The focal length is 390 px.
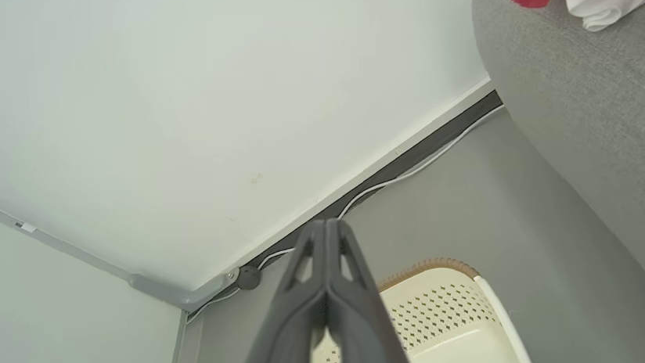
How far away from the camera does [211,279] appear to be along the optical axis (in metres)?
0.89

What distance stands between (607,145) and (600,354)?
261mm

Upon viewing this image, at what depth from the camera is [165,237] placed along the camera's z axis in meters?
0.82

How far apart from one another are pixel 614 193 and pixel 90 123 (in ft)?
2.34

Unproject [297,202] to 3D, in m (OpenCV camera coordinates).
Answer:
(-0.050, 0.043, 0.798)

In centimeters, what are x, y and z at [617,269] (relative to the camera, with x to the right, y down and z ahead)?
(32.5, 9.7, 42.2)

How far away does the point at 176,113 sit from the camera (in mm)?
652

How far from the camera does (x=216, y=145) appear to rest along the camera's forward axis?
2.289 ft

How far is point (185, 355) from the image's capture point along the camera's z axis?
33.51 inches

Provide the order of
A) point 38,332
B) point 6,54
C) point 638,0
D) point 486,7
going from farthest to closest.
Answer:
point 38,332 → point 6,54 → point 486,7 → point 638,0

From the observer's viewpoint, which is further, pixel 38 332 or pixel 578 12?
pixel 38 332

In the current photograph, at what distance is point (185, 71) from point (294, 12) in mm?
193

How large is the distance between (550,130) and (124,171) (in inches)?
26.57

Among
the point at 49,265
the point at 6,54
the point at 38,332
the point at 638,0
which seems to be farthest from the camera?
the point at 49,265

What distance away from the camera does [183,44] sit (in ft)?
1.93

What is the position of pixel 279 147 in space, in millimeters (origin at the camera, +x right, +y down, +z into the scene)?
(-79, -62, 712)

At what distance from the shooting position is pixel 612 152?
0.822ft

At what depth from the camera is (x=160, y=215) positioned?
78.3 centimetres

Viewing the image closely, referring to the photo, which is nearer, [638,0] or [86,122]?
[638,0]

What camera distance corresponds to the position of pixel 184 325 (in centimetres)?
88.5

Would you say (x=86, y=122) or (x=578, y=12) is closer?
(x=578, y=12)

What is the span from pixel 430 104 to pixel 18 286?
2.640ft

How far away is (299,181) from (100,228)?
42.7 centimetres
